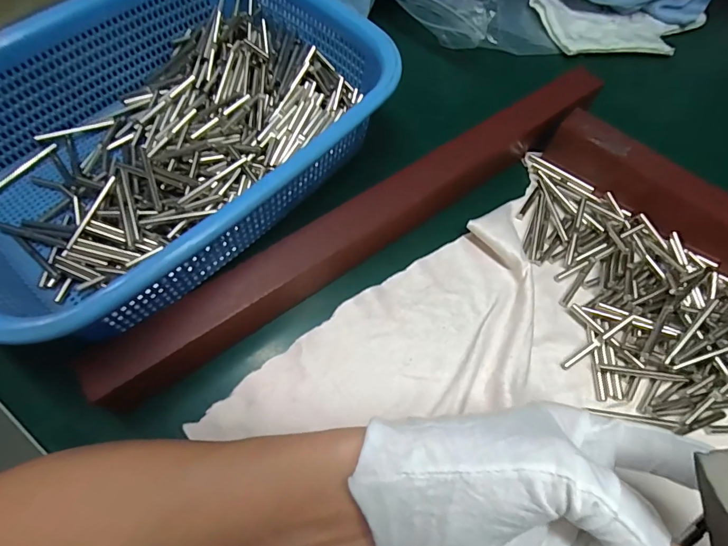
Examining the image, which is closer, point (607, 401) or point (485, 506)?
point (485, 506)

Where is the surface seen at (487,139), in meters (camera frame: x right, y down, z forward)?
(0.089, -0.096, 0.295)

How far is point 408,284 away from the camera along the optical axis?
0.904 ft

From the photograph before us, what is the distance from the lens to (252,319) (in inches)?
9.49

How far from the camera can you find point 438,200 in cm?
29.1

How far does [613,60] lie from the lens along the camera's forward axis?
1.268ft

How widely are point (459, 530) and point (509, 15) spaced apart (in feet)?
1.44

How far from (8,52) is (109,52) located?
2.41 inches

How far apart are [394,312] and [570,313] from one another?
0.12m

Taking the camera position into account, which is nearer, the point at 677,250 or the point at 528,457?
the point at 528,457

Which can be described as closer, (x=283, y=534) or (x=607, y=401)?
(x=283, y=534)

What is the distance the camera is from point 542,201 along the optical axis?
300mm

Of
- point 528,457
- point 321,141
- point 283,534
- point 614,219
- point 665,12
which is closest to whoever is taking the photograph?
point 528,457

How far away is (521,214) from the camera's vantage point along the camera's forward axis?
300 millimetres

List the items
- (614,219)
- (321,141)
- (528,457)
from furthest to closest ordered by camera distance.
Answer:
(614,219) > (321,141) > (528,457)

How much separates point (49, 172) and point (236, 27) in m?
0.18

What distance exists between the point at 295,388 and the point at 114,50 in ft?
0.91

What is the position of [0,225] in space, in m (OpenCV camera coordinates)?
(-0.236, -0.031, 0.266)

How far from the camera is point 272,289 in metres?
0.23

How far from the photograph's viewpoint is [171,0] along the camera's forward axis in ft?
1.03

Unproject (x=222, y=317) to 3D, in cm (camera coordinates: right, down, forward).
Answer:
(-7.6, 2.4, 21.9)

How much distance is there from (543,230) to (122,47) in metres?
0.34

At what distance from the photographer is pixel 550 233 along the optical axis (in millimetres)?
297
